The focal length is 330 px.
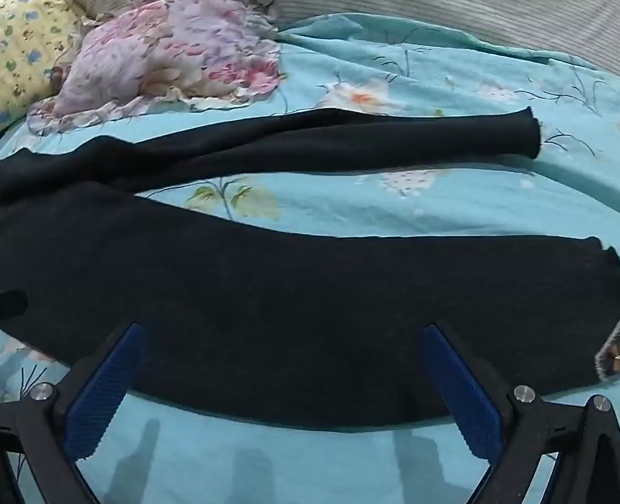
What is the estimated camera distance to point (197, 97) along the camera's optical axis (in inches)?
15.88

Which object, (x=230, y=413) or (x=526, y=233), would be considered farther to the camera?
(x=526, y=233)

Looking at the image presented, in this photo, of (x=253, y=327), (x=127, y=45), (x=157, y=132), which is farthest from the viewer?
(x=127, y=45)

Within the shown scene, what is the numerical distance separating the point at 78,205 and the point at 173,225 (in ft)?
0.37

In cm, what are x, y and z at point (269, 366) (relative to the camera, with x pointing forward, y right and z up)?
(15.1, -1.9, -5.5)

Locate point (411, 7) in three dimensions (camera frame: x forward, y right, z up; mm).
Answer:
(414, 177, 394)

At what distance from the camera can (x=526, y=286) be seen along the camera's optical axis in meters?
0.15

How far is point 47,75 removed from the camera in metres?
0.41

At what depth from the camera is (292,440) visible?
12.7cm

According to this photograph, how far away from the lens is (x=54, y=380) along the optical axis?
14.0 centimetres

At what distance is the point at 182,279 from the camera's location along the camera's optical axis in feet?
0.63

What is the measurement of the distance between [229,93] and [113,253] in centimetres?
30.1

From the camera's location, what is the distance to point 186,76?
0.40m

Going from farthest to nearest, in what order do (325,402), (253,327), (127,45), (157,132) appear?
1. (127,45)
2. (157,132)
3. (253,327)
4. (325,402)

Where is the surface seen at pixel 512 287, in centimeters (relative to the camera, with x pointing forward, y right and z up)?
(15.6, 11.2, -2.1)

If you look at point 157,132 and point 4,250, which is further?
point 157,132

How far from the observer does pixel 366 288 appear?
6.85 inches

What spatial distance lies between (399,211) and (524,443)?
0.18 meters

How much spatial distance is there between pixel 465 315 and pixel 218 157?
0.23 metres

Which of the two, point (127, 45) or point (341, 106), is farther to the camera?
point (127, 45)

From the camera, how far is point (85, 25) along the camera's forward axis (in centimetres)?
44.3

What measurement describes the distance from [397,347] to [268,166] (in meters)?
0.19

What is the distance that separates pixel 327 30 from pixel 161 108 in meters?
0.29
